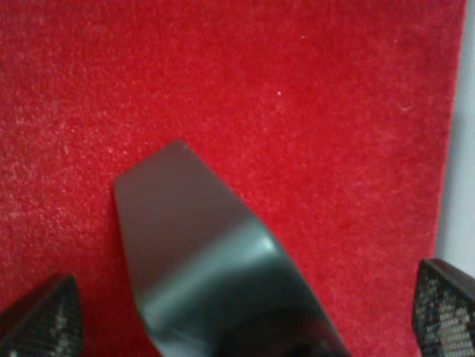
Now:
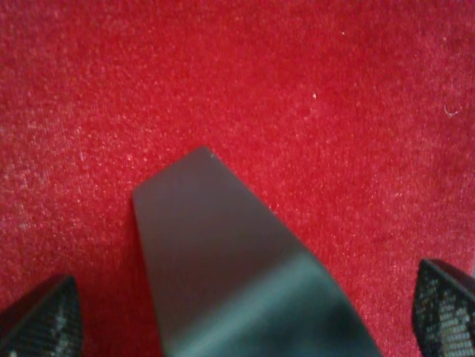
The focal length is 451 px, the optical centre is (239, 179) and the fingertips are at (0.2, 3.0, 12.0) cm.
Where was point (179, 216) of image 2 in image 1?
[156, 197]
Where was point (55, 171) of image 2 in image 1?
[41, 163]
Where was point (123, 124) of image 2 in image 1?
[104, 120]
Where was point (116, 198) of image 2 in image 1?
[99, 188]
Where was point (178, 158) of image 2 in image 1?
[155, 151]
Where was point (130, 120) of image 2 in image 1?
[111, 116]
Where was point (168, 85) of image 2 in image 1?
[145, 84]
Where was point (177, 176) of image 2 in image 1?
[154, 166]
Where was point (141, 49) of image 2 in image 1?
[119, 51]
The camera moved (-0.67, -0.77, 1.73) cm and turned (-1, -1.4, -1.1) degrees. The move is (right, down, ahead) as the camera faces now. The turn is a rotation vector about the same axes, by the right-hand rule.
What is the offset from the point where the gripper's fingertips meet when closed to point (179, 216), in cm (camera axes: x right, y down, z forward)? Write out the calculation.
Match in image 1: (156, 197)
Lens distortion: small
Corrected for the turn = (156, 197) rotated by (1, 1.4, 1.1) degrees = (167, 188)
Shift in y = 188 - 216 = -28 px
Pixels from centre = 188 - 179 = 9 px
Depth = (focal length * move down - pixels from centre * move ahead) / shift = (451 * (-0.77) - 9 * 1.73) / (-28) = (-347.27 - 15.57) / (-28) = -362.84 / (-28) = 13.0 cm
Right of the camera = (x - centre x) * depth / focal length = (179 - 239) * 13.0 / 451 = -1.7 cm
Down from the camera = (y - centre y) * depth / focal length = (216 - 179) * 13.0 / 451 = 1.1 cm
Offset = (right, down, depth) - fingertips = (-1.7, 1.1, 13.0) - (0.2, 3.0, 12.0) = (-1.9, -1.9, 1.0) cm
Would the fingertips close on that exact spot? no
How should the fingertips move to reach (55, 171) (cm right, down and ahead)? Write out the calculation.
Match in image 1: (41, 163)
Lens distortion: small
Corrected for the turn = (41, 163) rotated by (1, 1.4, 1.1) degrees = (54, 152)
Shift in y = 152 - 171 = -19 px
Pixels from centre = 152 - 179 = -27 px
Depth = (focal length * move down - pixels from centre * move ahead) / shift = (451 * (-0.77) - (-27) * 1.73) / (-19) = (-347.27 - (-46.71)) / (-19) = -300.56 / (-19) = 15.8 cm
Right of the camera = (x - centre x) * depth / focal length = (55 - 239) * 15.8 / 451 = -6.4 cm
Down from the camera = (y - centre y) * depth / focal length = (171 - 179) * 15.8 / 451 = -0.3 cm
Offset = (right, down, depth) - fingertips = (-6.4, -0.3, 15.8) - (0.2, 3.0, 12.0) = (-6.6, -3.3, 3.8) cm
Would the fingertips close on that exact spot? no
